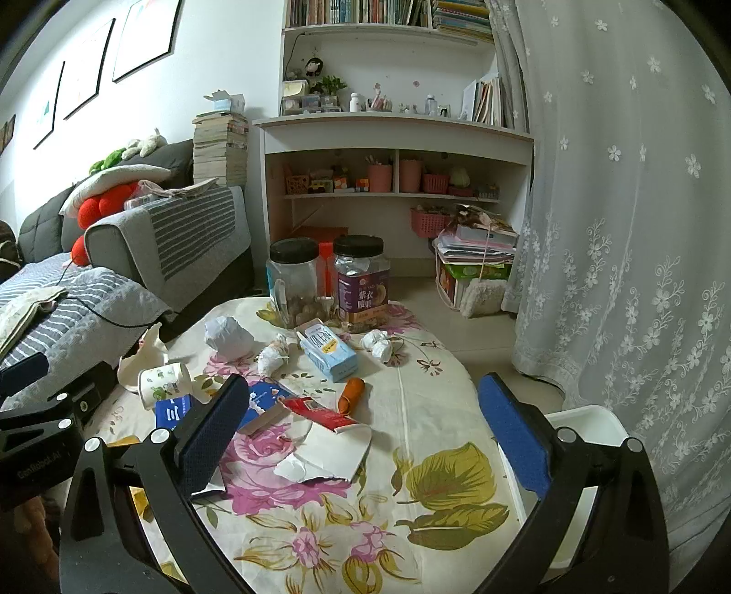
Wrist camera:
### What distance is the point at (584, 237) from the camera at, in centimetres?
51.4 cm.

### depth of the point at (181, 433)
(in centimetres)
6.8 cm.

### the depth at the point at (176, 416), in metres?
0.282 m.

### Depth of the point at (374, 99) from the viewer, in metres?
1.011 m.

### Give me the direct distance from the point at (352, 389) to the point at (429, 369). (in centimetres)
13.7 cm.

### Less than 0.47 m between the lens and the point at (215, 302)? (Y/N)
N.

